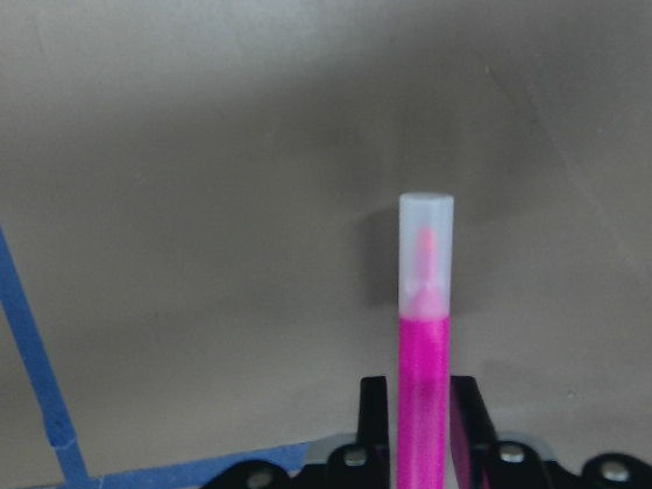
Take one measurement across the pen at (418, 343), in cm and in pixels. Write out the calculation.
Actual size: about 1.5 cm
Opposite edges: (399, 343), (449, 343)
Size in the image = 449 - 399 = 50 px
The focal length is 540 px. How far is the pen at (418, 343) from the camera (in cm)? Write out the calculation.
Depth = focal length * actual size / size in the image = 540 * 1.5 / 50 = 16.2 cm
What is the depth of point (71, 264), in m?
0.182
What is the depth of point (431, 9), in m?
0.157
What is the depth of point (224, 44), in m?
0.165
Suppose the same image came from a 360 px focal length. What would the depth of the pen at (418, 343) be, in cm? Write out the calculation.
Depth = focal length * actual size / size in the image = 360 * 1.5 / 50 = 10.8 cm
